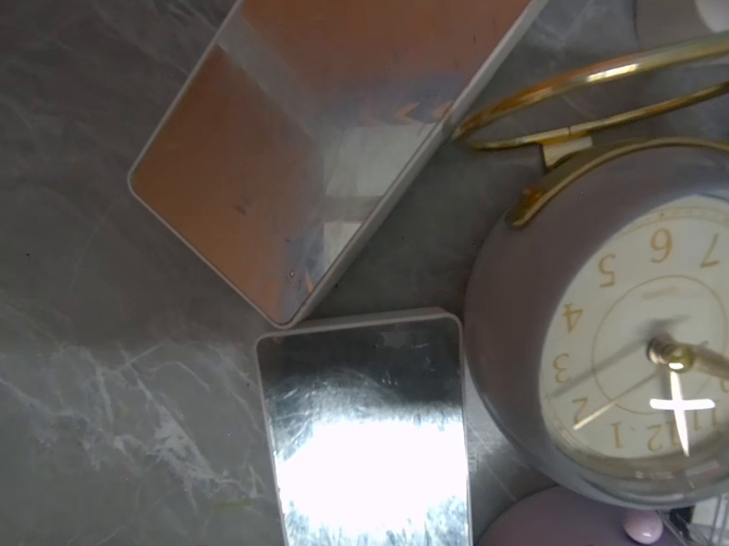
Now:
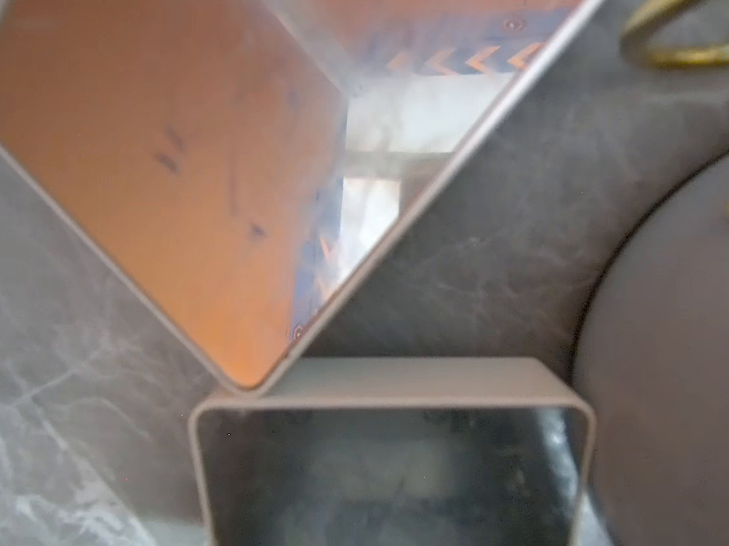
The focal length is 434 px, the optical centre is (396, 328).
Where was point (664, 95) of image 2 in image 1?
[503, 162]
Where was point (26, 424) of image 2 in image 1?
[126, 383]
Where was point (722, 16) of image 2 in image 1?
[527, 120]
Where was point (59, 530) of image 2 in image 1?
[142, 461]
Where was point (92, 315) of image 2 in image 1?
[174, 306]
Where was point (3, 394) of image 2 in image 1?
[112, 363]
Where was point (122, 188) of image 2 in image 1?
[214, 224]
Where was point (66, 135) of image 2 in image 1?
[185, 199]
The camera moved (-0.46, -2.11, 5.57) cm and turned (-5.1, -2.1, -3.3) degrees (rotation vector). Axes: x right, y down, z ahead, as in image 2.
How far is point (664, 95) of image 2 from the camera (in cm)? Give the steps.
Same point in image 1: (503, 162)
Lens distortion: small, but non-square pixels can throw off triangulation
Depth ≈ 7.5 cm
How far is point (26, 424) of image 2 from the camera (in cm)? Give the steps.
Same point in image 1: (126, 383)
Lens distortion: small
With the camera's turn undone = (126, 383) rotated by (5.1, 2.1, 3.3) degrees = (147, 329)
Shift in x = 147 − 26 = 121 px
Pixels from centre = 147 − 396 = -249 px
Depth = (focal length × move right − pixels from centre × move ahead) / shift = (434 × (-0.46) − (-249) × 5.57) / 121 = (-199.64 − (-1386.93)) / 121 = 1187.29 / 121 = 9.8 cm
